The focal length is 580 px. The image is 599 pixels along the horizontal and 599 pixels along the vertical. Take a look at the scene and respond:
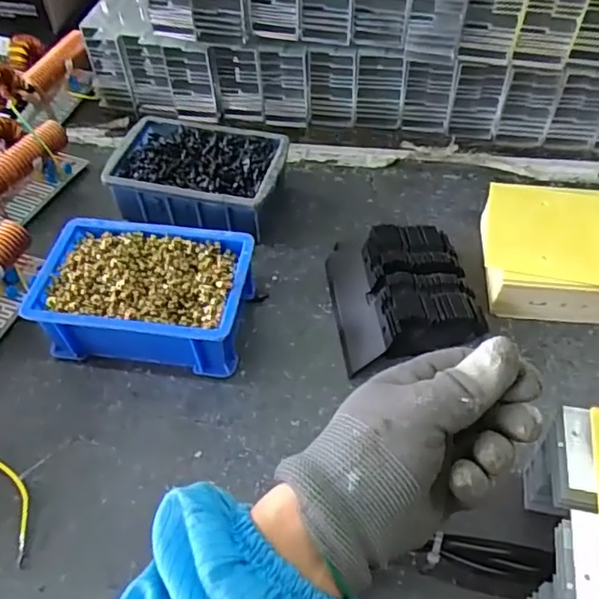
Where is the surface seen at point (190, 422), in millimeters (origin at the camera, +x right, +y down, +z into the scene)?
(-75, 85, 402)

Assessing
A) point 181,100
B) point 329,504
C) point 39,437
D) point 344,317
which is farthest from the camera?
point 181,100

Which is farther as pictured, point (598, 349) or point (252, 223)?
point (252, 223)

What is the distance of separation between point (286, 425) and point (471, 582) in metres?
0.147

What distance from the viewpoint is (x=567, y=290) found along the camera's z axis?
0.433m

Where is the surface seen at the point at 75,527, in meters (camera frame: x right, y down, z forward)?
(-0.138, 0.141, 0.360)

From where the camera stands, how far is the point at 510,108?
579mm

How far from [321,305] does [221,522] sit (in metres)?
0.239

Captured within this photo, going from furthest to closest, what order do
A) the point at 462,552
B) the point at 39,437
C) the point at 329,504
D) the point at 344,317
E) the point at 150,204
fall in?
the point at 150,204 > the point at 344,317 > the point at 39,437 > the point at 462,552 > the point at 329,504

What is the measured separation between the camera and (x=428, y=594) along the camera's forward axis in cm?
33.1

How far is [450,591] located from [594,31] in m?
0.470

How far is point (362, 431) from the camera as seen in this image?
265mm

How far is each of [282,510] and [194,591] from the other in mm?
48

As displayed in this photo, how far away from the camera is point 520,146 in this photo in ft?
1.982

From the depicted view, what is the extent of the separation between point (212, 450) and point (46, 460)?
4.33 inches

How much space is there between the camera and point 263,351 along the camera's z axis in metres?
0.442

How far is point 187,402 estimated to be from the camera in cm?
41.3

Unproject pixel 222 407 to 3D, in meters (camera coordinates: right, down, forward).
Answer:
(-0.054, 0.076, 0.409)

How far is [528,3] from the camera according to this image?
496 millimetres

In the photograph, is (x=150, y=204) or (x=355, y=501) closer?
(x=355, y=501)

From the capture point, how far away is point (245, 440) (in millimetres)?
394

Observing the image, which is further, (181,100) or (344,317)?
(181,100)

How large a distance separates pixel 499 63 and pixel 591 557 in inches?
17.49
